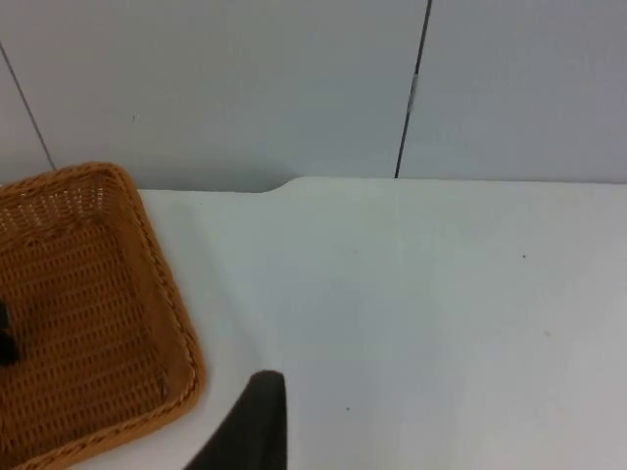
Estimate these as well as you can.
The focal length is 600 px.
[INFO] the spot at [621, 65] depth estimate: 57 cm
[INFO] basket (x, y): [79, 313]
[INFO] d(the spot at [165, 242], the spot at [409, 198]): 28 cm
